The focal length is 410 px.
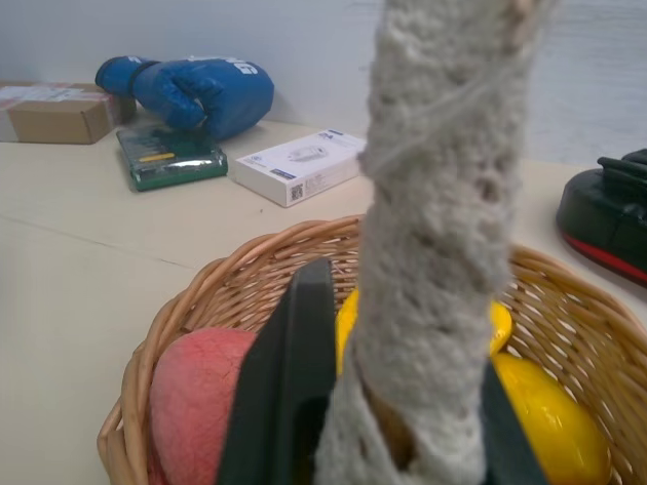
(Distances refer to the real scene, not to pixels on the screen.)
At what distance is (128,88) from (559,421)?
62.8cm

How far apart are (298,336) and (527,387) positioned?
0.508 ft

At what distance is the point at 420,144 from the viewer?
42mm

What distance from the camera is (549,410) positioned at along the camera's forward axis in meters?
0.175

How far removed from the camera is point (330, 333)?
6.9 centimetres

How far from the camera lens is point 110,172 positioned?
1.647ft

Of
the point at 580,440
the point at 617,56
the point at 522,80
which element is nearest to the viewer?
the point at 522,80

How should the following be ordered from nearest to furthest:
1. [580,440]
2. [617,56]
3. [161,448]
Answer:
[161,448] → [580,440] → [617,56]

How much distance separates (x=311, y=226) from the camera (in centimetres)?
21.7

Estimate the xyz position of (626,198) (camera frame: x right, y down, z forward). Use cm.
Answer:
(25.1, -3.7, 33.3)

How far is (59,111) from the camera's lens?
22.06 inches

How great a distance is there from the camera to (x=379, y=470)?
4.8 centimetres

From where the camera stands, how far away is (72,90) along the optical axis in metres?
0.660

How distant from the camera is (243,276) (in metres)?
0.195

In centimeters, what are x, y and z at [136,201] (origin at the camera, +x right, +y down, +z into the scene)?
(-20.3, -4.5, 43.6)

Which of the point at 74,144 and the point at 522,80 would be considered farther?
the point at 74,144

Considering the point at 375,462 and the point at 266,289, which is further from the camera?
the point at 266,289

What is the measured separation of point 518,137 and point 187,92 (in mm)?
540

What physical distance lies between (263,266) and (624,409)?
0.560ft

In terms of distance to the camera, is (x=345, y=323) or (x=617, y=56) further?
(x=617, y=56)

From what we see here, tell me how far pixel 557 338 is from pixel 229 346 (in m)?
0.160

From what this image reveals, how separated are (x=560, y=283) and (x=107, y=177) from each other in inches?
19.26

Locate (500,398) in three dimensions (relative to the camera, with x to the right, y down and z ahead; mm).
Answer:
(28, 25, 64)
